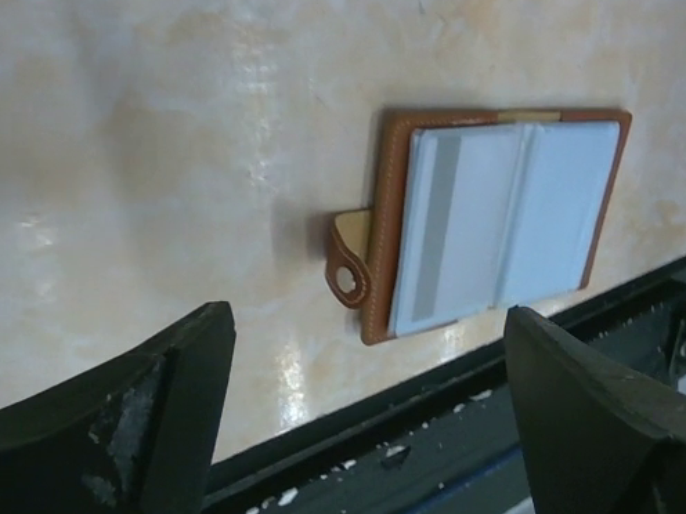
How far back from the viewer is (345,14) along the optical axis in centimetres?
20.8

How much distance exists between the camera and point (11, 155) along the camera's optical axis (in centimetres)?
17.4

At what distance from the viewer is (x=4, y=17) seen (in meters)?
0.16

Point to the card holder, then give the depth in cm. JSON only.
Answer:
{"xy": [512, 219], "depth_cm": 28.2}

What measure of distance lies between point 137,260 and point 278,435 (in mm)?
118

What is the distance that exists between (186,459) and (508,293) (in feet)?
0.73

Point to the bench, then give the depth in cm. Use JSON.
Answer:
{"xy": [44, 120], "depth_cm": 17.4}

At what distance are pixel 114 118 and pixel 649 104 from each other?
27.8cm

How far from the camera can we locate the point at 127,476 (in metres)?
0.09

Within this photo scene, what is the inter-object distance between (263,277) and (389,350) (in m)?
0.09

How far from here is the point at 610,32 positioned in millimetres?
281

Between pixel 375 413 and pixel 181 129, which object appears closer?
pixel 181 129

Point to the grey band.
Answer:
(437,225)

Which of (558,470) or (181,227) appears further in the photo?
(181,227)

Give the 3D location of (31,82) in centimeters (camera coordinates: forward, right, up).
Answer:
(16.8, -8.7, 4.9)

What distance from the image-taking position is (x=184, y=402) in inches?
4.41

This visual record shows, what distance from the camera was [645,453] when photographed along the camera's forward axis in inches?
2.80

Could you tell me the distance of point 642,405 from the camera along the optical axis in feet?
0.27

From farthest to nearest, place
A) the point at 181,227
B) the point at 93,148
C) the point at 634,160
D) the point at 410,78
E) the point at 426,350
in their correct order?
the point at 634,160, the point at 426,350, the point at 410,78, the point at 181,227, the point at 93,148

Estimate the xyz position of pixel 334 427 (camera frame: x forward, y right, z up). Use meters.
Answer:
(0.299, -0.004, -0.085)
